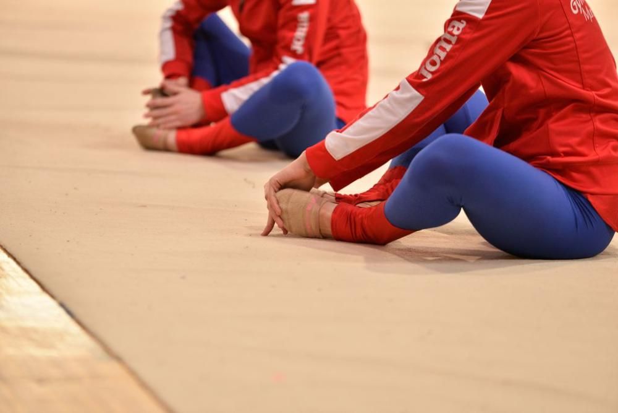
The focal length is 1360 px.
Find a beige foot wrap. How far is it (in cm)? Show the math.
Position in the image: (301, 212)
Edge pixels: (286, 189), (317, 237)
Size in pixels = √((317 - 286)² + (237 - 189)²) = 57 px
Actual size ≈ 13.0 cm
Depth = focal length × actual size / size in pixels = 1360 × 13.0 / 57 = 310.2 cm
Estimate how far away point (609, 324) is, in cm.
264.3
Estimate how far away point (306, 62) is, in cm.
398.3
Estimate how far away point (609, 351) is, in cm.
254.1
